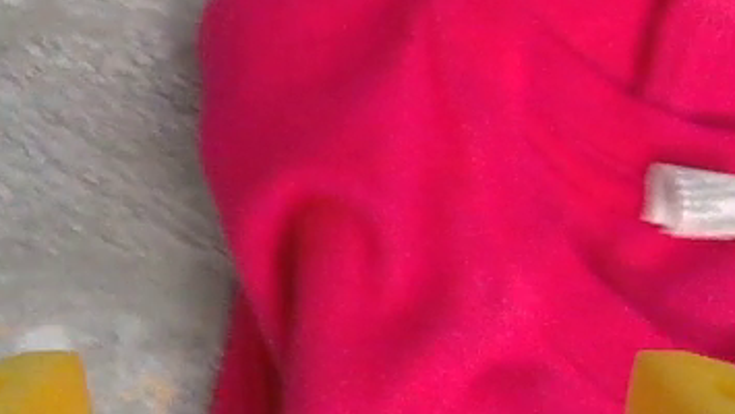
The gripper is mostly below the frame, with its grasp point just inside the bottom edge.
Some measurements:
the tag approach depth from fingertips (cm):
10.8
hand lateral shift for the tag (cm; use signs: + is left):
-9.0
